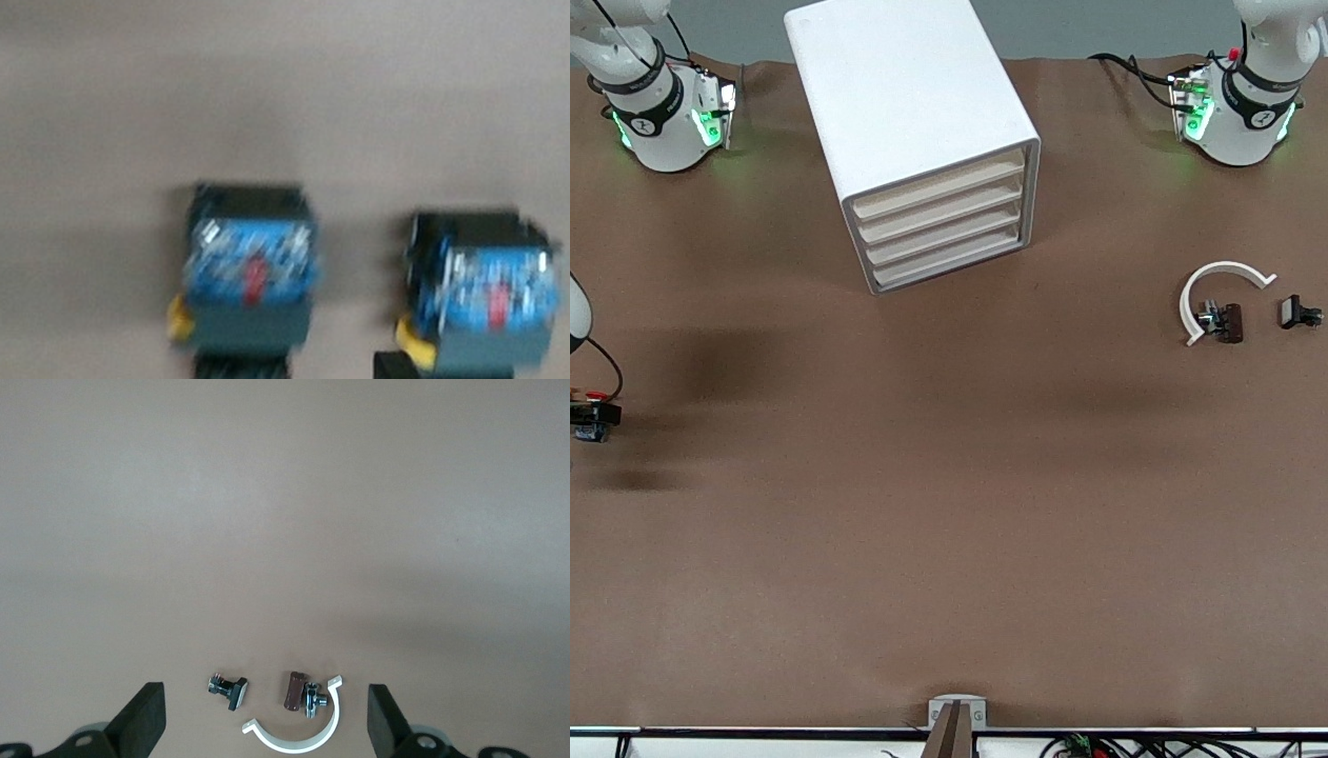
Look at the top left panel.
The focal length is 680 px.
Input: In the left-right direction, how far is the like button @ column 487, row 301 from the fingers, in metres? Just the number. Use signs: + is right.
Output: 0.084
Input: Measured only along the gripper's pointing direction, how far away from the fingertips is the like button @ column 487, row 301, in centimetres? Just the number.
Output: 2.0
